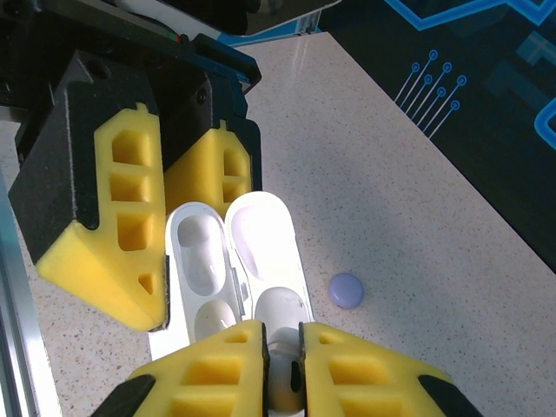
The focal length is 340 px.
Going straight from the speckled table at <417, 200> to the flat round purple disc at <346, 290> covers 23.5 cm.
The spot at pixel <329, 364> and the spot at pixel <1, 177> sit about 57.9 cm from each other.
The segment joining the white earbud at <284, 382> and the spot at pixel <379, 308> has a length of 42.3 cm.
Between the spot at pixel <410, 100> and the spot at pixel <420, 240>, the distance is 31.2 cm.
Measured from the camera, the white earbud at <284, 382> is 8.3 cm away.
